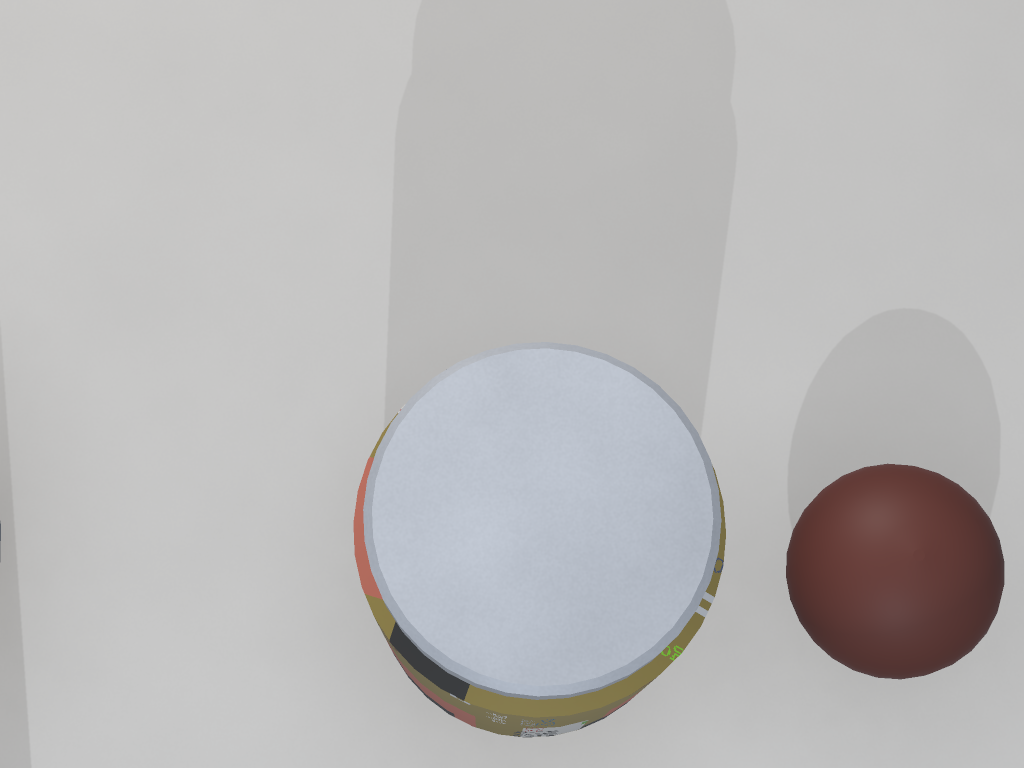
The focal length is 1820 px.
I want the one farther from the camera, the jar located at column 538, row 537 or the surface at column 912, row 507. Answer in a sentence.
The surface at column 912, row 507 sits farther back.
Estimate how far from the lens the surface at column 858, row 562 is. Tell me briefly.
Roughly 458 mm.
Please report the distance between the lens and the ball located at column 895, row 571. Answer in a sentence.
The camera is 455 mm from the ball located at column 895, row 571.
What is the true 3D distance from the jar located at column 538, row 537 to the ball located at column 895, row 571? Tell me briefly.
111 mm
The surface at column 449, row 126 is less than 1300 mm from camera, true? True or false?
True
